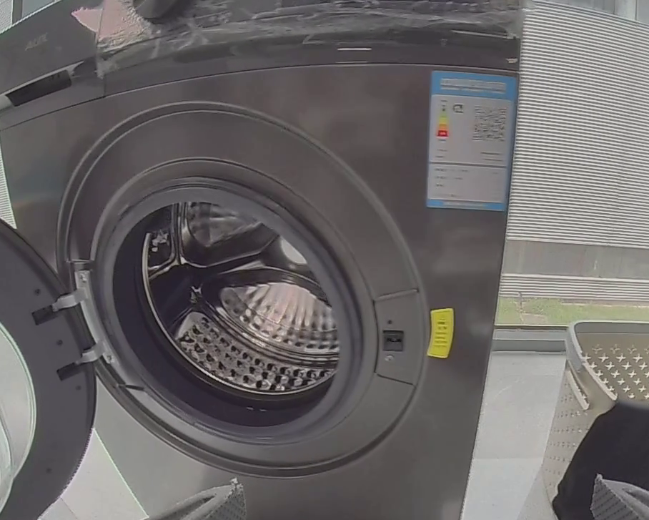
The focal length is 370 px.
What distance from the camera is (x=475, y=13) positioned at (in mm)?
232

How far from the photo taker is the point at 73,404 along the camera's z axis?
421 millimetres

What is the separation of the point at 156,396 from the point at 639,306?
1.43 metres

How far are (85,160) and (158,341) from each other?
10.02 inches

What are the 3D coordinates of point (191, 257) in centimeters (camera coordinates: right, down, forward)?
(-26.0, -0.7, 73.2)

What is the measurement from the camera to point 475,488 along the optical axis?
2.044 ft

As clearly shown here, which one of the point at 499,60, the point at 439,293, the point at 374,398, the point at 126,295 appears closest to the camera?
the point at 499,60

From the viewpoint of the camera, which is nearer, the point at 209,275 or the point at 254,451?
the point at 254,451

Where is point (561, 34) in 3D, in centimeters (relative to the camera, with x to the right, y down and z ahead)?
(61.7, -65.6, 81.8)

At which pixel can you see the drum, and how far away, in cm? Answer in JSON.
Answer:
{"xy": [248, 305], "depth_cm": 72.2}

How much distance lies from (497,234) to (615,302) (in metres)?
1.12

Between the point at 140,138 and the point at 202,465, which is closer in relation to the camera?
the point at 140,138

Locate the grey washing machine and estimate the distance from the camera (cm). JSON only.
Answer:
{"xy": [296, 228], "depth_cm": 33.7}

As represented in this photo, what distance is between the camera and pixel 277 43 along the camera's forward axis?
0.28 meters

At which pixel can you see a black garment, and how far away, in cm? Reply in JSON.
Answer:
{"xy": [640, 471], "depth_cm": 32.3}

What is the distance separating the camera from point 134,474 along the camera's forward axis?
1.845ft

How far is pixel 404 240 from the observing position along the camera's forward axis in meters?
0.31

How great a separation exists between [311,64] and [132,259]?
1.048ft

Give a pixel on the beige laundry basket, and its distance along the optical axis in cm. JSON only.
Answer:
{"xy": [619, 361], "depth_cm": 55.2}

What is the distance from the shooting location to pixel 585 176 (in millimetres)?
923

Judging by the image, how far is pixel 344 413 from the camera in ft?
1.32
